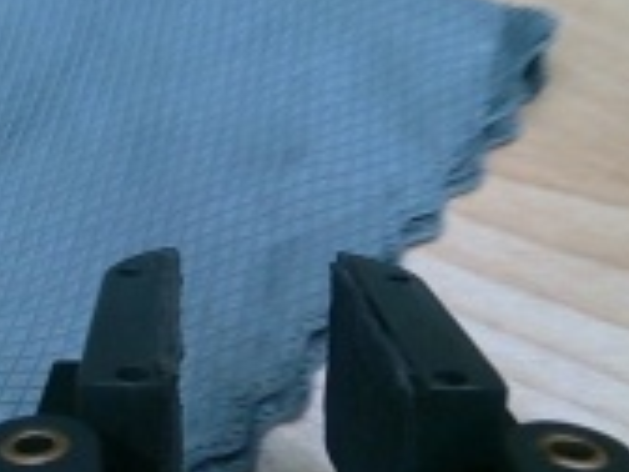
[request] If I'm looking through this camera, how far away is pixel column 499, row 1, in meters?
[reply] Estimated at 0.18 m.
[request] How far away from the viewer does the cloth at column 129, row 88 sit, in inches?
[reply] 6 in or so.
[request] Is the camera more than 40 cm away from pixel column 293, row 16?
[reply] no
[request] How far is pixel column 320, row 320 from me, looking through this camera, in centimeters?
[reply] Maybe 13 cm.
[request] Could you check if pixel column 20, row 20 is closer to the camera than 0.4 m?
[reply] yes
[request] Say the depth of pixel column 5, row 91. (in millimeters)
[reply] About 157 mm from the camera.
